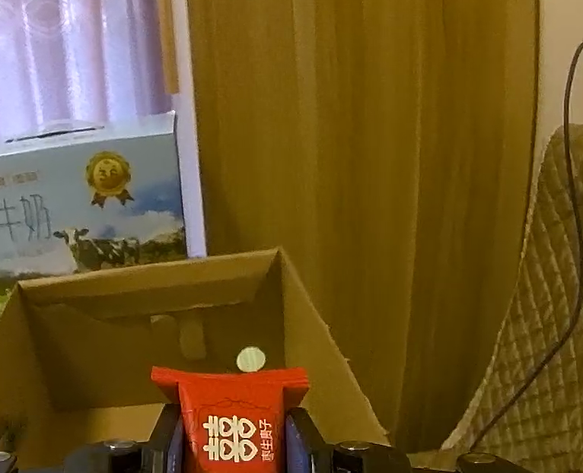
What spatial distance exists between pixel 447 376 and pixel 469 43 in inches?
21.56

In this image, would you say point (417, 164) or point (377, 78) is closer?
point (377, 78)

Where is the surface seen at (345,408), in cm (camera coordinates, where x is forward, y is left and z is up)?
(29.5, -3.0, -9.2)

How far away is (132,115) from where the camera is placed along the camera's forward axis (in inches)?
56.19

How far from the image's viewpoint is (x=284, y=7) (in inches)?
26.37

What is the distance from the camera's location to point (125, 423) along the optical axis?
0.438 meters

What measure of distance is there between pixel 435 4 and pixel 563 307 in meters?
0.431

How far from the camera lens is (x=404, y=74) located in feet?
2.414

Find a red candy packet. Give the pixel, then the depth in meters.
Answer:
[232,458], 0.119 meters

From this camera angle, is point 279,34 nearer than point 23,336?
No

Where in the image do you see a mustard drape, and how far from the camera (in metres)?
(350, 63), 0.713 metres

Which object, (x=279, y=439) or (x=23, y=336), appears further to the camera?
(x=23, y=336)

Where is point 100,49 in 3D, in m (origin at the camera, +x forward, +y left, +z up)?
(1.354, 0.477, 0.490)

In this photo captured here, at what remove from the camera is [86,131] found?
1.909 ft

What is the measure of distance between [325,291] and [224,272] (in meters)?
0.404

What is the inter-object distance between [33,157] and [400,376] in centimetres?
66.5

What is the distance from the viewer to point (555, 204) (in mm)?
688

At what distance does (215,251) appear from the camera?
2.481 ft

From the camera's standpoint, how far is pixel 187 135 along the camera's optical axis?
0.736 metres
